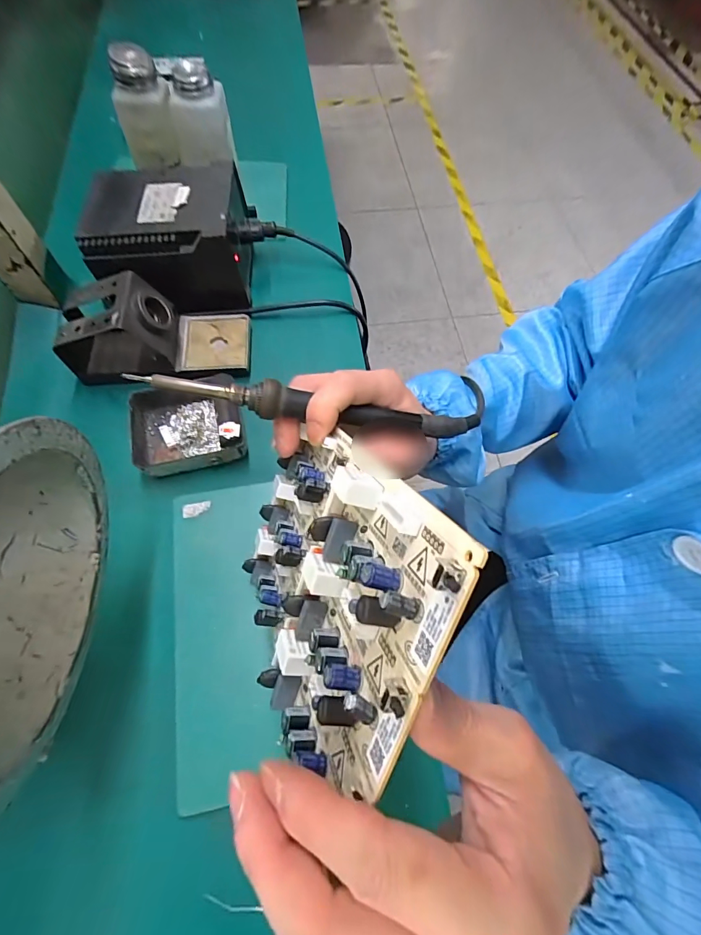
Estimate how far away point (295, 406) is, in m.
0.22
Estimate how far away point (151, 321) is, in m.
0.34
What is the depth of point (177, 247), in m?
0.37
